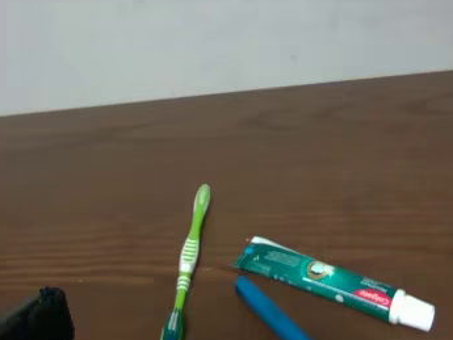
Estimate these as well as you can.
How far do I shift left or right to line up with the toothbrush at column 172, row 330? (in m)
Left 0.057 meters.

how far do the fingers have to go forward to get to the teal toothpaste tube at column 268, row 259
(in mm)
179 millimeters.

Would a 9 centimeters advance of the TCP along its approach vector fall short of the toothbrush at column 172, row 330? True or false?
True.

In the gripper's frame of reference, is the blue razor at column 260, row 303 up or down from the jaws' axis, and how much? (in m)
Down 0.139 meters.

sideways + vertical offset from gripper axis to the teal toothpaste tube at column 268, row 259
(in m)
Right 0.005 meters; down 0.135 meters.

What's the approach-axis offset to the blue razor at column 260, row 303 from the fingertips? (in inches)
5.5 inches.

